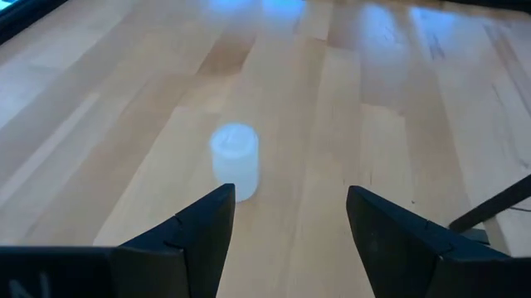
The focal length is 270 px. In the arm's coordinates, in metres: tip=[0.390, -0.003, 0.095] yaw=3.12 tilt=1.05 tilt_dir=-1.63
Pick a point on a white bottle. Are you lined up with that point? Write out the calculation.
White bottle: pixel (235, 137)
Where the gripper would land if lowered vertically: (272, 272)
Error right in the picture ≈ -0.029 m
Error up in the picture ≈ 0.065 m
Picture right, in the arm's axes = (cos(yaw), sin(yaw)) = (cos(3.12), sin(3.12)) = (-1.000, 0.022)
Picture up, in the arm's axes = (-sin(yaw), cos(yaw)) = (-0.022, -1.000)
Move = error right × picture right + error up × picture up = -0.029 × (-1.000, 0.022) + 0.065 × (-0.022, -1.000) = (0.028, -0.066) m
New position = tip + move = (0.390, -0.003) + (0.028, -0.066) = (0.418, -0.069) m
Length of the move = √(0.028² + (-0.066)²) = 0.072 m
Lined up (within 0.02 m)? 0.072 ≥ 0.02, so no
